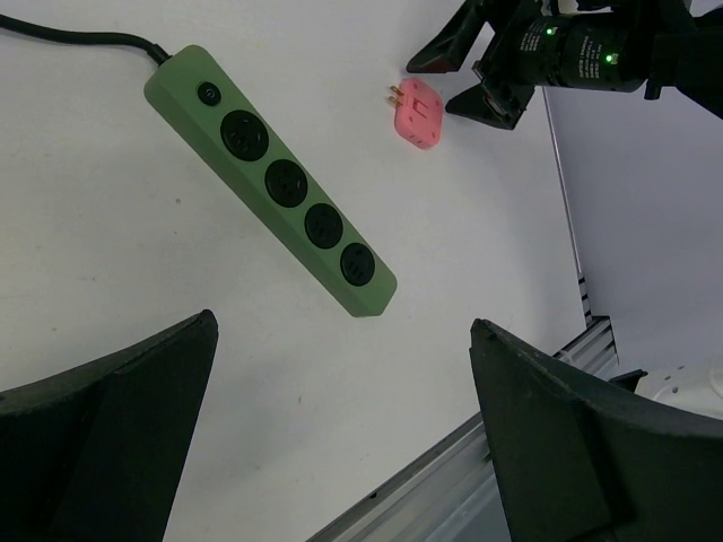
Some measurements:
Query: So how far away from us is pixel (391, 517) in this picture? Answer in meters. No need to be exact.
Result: 0.41 m
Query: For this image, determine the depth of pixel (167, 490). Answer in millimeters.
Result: 114 mm
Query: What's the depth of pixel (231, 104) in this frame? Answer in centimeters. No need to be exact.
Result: 31 cm
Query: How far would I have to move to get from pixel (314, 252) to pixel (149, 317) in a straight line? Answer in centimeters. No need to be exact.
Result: 13 cm
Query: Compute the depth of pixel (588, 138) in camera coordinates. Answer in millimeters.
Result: 728 mm
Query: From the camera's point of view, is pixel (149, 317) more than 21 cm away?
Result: yes
